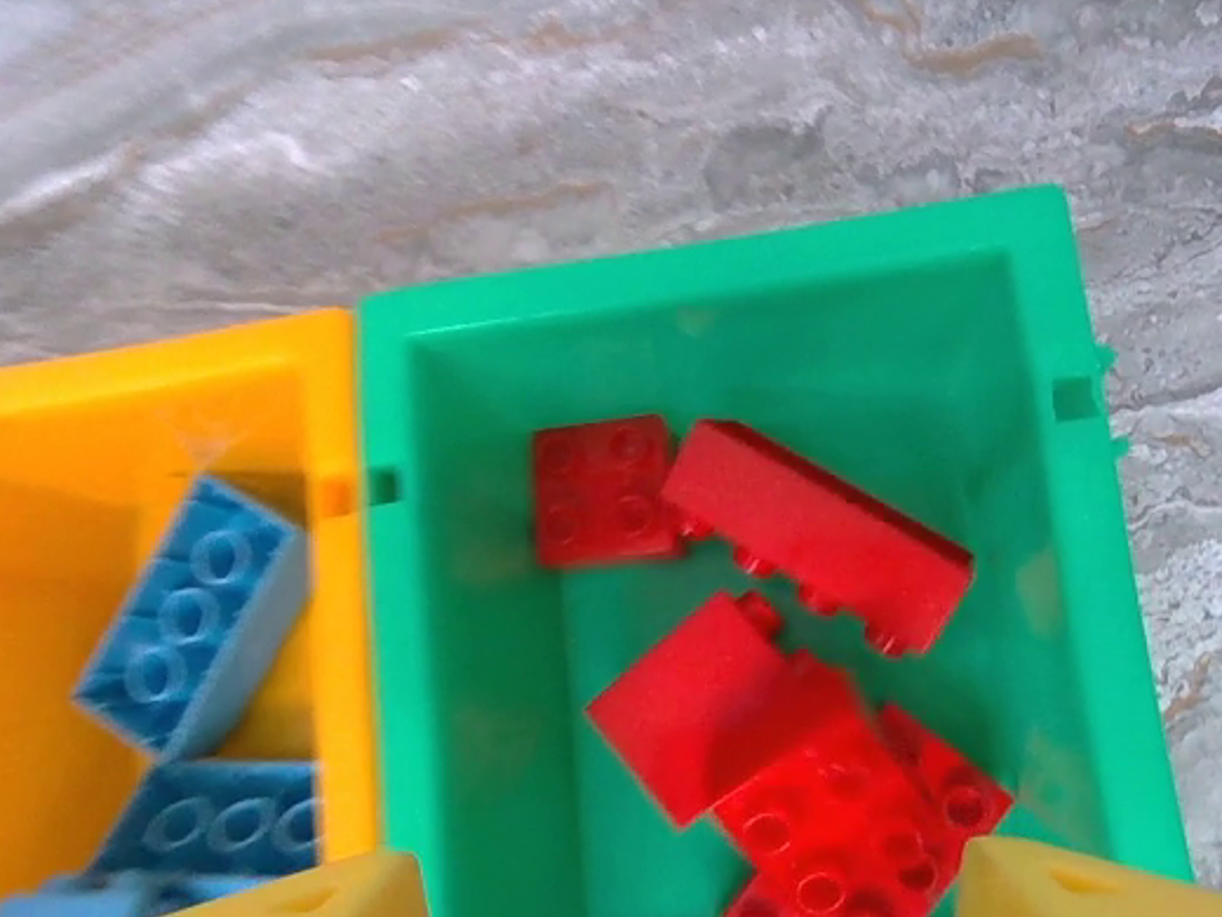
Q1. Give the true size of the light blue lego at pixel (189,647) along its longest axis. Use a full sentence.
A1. In the real world, the longest dimension of the light blue lego at pixel (189,647) is about 63 mm.

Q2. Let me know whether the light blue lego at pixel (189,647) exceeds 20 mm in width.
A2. yes

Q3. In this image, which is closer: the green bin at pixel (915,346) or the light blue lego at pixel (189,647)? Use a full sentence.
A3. Between the green bin at pixel (915,346) and the light blue lego at pixel (189,647), the lens is nearest to the green bin.

